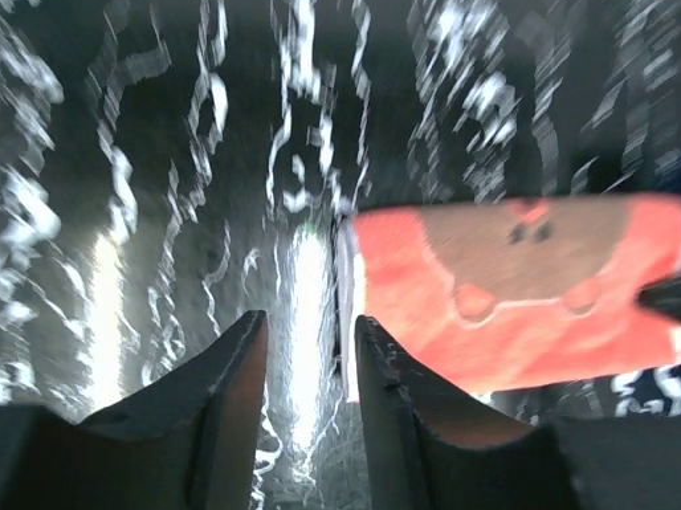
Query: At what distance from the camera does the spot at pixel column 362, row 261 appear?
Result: 32.4 cm
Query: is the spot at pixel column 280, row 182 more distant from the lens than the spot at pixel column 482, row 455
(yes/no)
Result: Yes
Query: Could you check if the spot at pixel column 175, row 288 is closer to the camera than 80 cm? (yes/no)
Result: Yes
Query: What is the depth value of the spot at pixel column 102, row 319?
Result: 31.5 cm
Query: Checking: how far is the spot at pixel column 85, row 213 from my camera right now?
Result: 30.6 cm
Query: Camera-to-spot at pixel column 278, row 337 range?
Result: 34.2 cm
